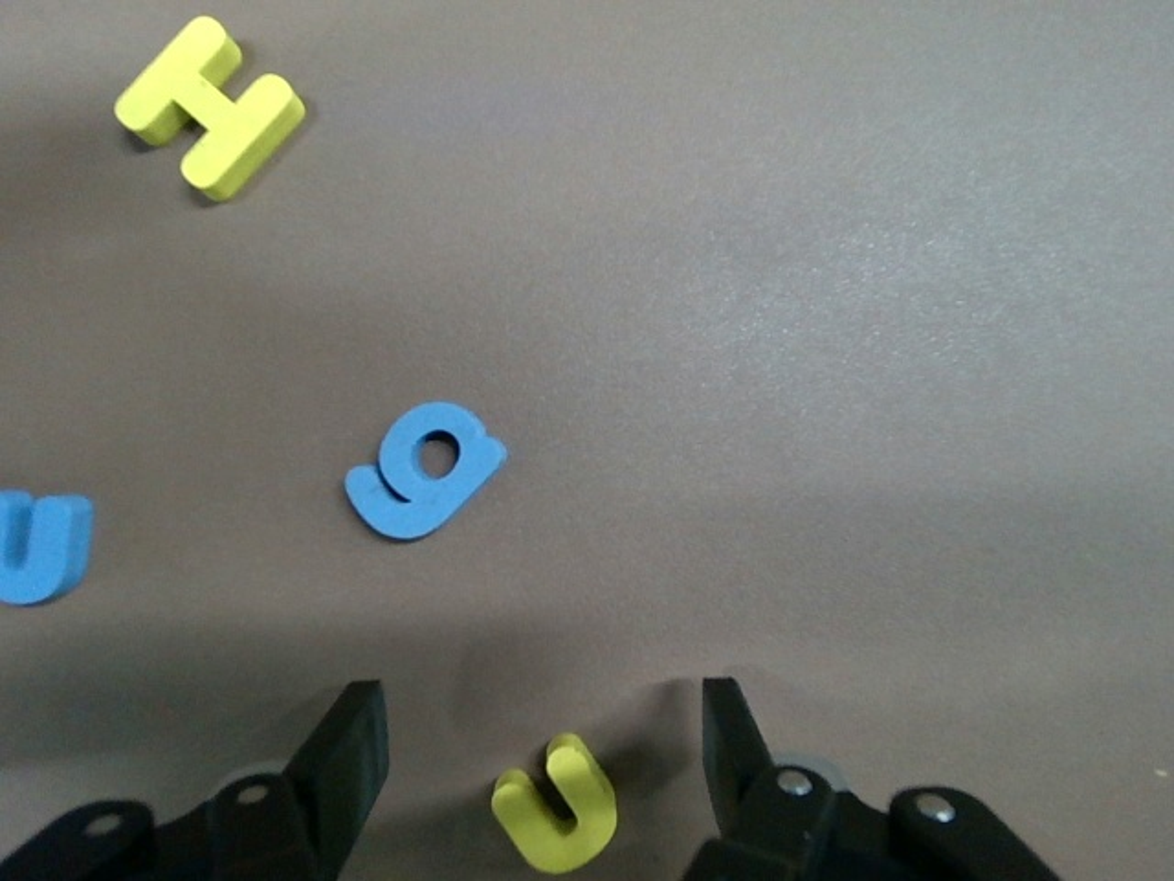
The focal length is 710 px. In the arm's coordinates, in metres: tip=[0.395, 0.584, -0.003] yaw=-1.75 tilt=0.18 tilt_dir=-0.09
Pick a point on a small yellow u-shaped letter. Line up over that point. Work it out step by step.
Small yellow u-shaped letter: at (591, 812)
Spot straight below the gripper: (544, 701)
Gap right in the picture ≈ 0.011 m
Gap up in the picture ≈ -0.021 m
Picture right, in the arm's axes = (cos(yaw), sin(yaw)) = (cos(-1.75), sin(-1.75)) = (-0.178, -0.984)
Picture up, in the arm's axes = (-sin(yaw), cos(yaw)) = (0.984, -0.178)
Move = gap right * picture right + gap up * picture up = 0.011 * (-0.178, -0.984) + (-0.021) * (0.984, -0.178) = (-0.023, -0.007) m
Target = tip + move = (0.395, 0.584) + (-0.023, -0.007) = (0.372, 0.577) m
Length of the move = sqrt((-0.023)^2 + (-0.007)^2) = 0.024 m
Lined up already (within 0.02 m)? 0.024 >= 0.02, so no
